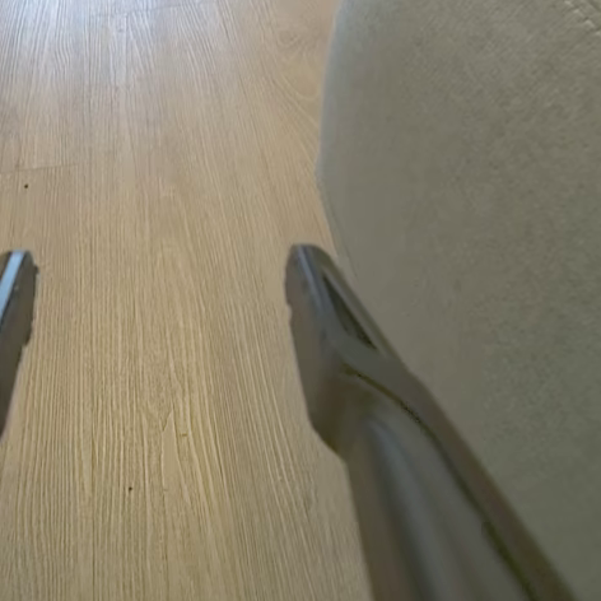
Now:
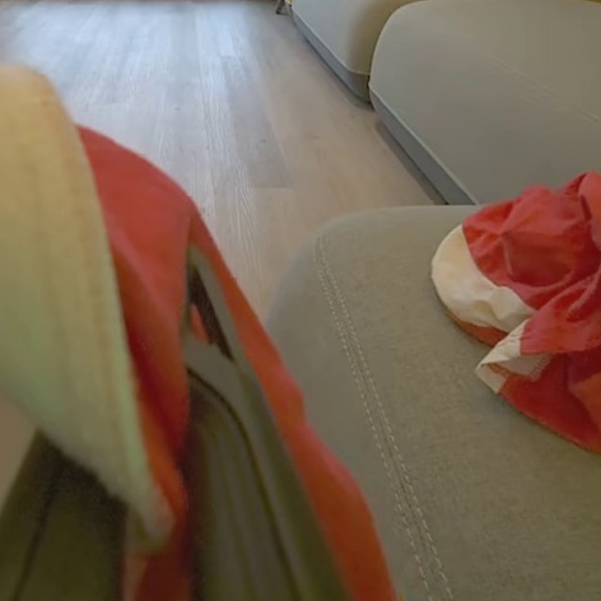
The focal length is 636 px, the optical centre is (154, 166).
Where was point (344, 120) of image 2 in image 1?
out of view
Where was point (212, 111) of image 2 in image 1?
out of view
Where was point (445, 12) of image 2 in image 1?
out of view
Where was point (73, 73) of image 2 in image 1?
out of view
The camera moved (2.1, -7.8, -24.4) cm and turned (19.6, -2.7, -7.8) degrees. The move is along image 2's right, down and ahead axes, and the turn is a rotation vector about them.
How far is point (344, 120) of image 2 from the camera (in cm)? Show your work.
Same point in image 1: out of view, so can't triangulate
Estimated depth ≈ 182.7 cm
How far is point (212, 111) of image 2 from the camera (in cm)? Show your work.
Same point in image 1: out of view, so can't triangulate
Estimated depth ≈ 192.1 cm
